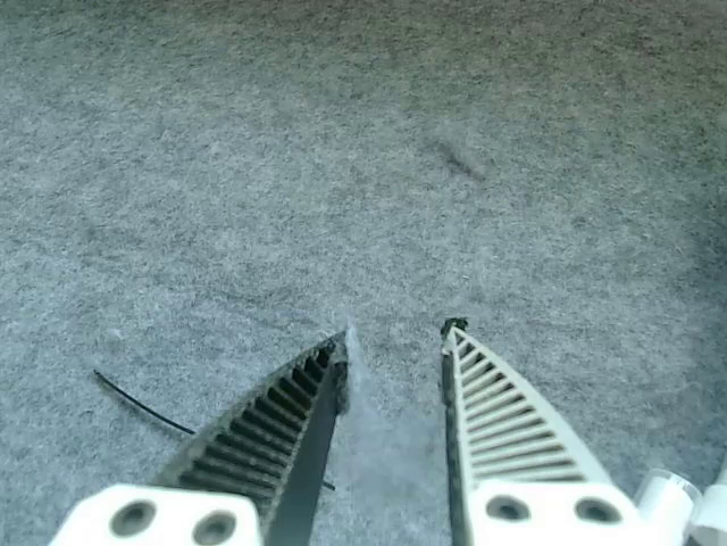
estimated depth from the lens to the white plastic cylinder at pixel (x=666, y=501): 16.7 cm
